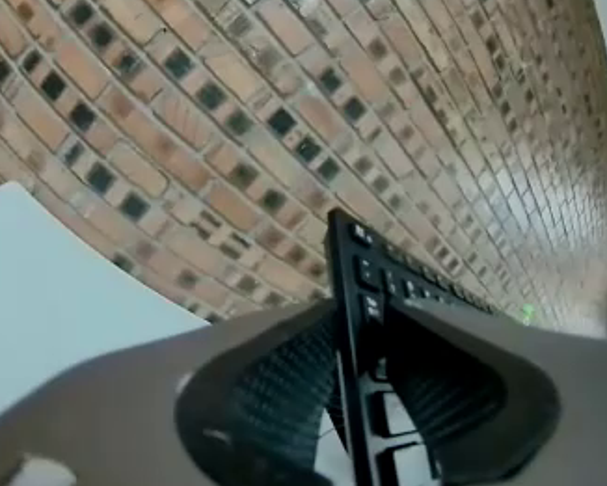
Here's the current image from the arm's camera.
measured depth of the keyboard near <373, 382> (m) = 0.116
3D distance between the point at <174, 235> and the keyboard near <373, 382> (m) = 0.499
further back: the point at <395, 136> or the point at <576, 324> = point at <576, 324>
the point at <306, 161>–the point at <576, 324> distance (m) = 2.651
straight-line distance the point at <311, 198> to the point at <92, 148> (m) = 0.414
viewer distance to the point at <92, 148> (m) = 0.420
